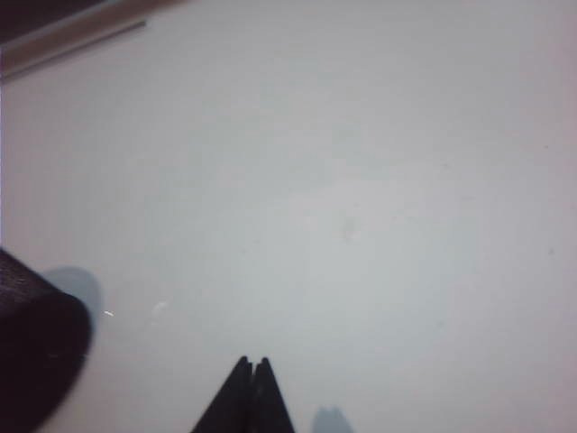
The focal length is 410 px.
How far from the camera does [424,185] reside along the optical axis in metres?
0.204

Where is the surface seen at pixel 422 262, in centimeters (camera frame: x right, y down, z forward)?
(5.6, 2.0, 17.7)

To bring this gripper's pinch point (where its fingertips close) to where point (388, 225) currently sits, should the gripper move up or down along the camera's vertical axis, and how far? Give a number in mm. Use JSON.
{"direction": "up", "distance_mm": 32}

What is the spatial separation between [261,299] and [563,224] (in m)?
0.132

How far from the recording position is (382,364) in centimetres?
15.6

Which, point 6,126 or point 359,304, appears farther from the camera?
point 6,126

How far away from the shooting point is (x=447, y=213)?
189 mm

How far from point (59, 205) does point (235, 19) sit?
0.252 metres

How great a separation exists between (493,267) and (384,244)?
0.046m

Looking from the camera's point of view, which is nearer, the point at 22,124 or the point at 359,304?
the point at 359,304

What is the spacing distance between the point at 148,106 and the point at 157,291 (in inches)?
8.05

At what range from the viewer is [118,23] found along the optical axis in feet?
1.778

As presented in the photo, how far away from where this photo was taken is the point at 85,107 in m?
0.405

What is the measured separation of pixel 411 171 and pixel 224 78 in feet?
0.662

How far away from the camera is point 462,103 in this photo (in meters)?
0.232

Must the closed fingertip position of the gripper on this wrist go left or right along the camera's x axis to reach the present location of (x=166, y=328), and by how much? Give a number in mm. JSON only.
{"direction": "left", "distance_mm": 53}

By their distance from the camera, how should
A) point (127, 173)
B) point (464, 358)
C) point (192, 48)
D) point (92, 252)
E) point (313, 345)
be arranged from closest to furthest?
point (464, 358) < point (313, 345) < point (92, 252) < point (127, 173) < point (192, 48)

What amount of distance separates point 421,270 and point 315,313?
0.162ft

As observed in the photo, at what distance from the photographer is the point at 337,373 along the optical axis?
0.159 meters

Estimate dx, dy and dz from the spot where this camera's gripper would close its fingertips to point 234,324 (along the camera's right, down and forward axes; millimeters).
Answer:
(-18, 13, 93)

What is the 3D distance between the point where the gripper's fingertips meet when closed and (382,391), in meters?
0.073

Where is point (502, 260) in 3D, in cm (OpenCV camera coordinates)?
(8.4, 1.8, 16.6)

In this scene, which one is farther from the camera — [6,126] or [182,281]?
[6,126]

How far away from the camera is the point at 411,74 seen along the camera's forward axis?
0.265 m

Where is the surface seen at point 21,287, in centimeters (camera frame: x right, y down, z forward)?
(-14.4, 3.8, 21.8)

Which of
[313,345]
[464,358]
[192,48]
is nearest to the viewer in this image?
[464,358]

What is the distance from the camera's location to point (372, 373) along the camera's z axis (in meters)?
0.155
